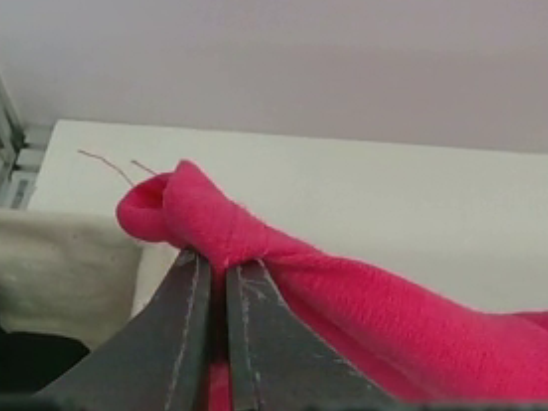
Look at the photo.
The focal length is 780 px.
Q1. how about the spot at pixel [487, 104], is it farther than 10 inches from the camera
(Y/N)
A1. Y

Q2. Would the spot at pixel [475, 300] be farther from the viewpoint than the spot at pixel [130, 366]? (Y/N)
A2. Y

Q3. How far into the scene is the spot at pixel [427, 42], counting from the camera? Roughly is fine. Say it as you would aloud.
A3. twenty-seven inches

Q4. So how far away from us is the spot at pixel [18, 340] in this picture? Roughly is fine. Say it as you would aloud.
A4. twenty-four inches

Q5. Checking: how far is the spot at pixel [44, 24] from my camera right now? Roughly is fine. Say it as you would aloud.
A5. twenty-eight inches

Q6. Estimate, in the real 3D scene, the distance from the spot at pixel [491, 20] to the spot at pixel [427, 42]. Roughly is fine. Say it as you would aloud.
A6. two inches

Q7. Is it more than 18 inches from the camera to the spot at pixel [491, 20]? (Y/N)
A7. Y

